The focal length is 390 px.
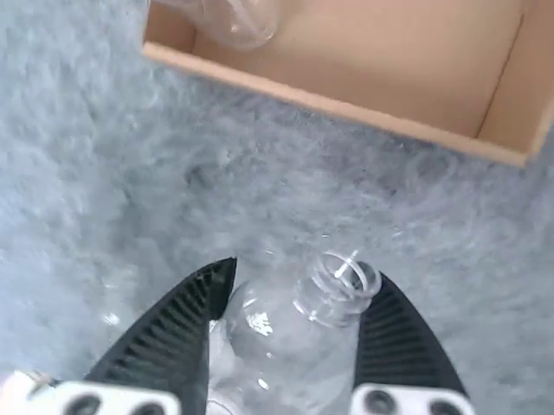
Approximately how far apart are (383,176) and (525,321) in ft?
0.375

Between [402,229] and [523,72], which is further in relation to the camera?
[402,229]

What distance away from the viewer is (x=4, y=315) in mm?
250

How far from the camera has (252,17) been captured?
0.665 feet

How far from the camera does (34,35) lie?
21.8cm

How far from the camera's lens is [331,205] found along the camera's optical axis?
0.706 ft

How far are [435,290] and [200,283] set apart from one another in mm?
153

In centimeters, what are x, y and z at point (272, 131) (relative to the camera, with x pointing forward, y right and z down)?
(21.4, -0.7, -4.2)

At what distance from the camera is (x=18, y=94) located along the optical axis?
0.224m

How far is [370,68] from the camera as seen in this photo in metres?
0.208

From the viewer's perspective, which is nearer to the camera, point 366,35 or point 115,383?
point 115,383

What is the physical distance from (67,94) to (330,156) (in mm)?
152

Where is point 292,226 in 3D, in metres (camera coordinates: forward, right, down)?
(0.221, 0.004, 0.010)

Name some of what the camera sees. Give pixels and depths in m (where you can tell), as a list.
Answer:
- topless clear bottle (334,284)
- cardboard box (363,60): 0.207 m

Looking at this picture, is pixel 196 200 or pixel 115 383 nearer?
pixel 115 383

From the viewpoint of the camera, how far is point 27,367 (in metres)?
0.259

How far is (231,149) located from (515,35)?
15.8cm

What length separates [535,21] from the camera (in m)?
0.182
